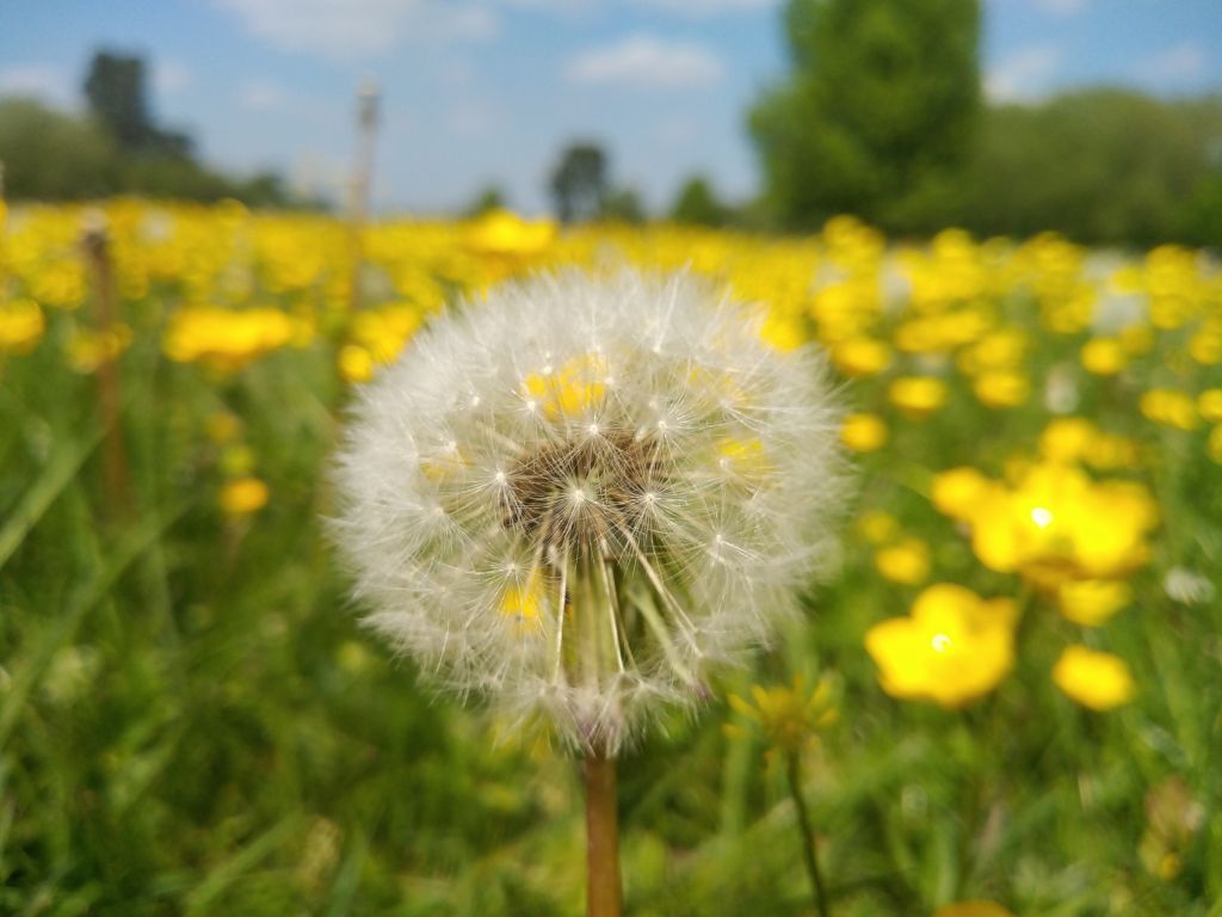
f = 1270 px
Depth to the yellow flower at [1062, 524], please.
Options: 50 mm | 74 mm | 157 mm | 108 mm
157 mm
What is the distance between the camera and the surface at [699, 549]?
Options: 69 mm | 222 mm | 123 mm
123 mm
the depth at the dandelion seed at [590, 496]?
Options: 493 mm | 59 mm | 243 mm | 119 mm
119 mm
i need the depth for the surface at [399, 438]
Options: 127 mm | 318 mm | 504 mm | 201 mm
127 mm
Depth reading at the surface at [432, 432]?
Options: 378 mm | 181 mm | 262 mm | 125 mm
125 mm
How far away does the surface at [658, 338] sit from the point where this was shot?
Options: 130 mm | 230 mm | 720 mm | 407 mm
130 mm
